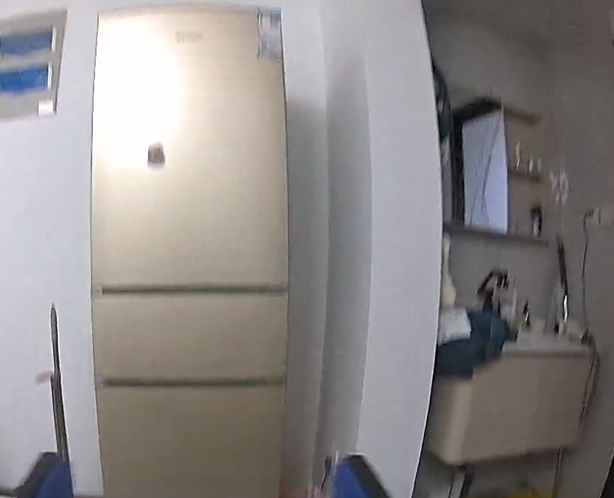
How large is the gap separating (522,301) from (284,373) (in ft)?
4.351

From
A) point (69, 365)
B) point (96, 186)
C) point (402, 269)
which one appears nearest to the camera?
point (96, 186)

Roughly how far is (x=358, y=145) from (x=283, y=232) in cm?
46.0

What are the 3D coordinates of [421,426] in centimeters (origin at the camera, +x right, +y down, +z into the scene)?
(39.4, 54.8, 135.4)

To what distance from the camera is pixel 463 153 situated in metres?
2.032

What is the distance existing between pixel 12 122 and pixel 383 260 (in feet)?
4.854

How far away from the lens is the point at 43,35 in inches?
59.41

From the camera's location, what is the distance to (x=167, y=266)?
1113 mm

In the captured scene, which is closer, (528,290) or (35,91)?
(35,91)

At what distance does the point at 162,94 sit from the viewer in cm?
112.5

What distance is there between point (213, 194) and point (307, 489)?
1.159 m

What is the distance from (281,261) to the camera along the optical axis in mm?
1178

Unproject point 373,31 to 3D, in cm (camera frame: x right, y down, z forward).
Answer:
(25.2, -72.3, 135.9)

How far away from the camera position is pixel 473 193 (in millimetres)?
2038

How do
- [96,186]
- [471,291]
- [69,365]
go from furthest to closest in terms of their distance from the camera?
[471,291]
[69,365]
[96,186]

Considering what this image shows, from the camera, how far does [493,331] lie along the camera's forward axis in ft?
4.471

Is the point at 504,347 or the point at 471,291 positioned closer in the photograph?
the point at 504,347

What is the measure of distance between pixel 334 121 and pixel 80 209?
1011 mm

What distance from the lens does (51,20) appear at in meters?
1.519

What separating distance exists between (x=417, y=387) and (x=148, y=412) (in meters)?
0.824

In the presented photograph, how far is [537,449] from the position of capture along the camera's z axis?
1.463m

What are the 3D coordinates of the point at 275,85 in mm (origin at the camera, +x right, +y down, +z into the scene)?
(-67, -457, 1193)

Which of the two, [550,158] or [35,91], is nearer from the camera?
[35,91]
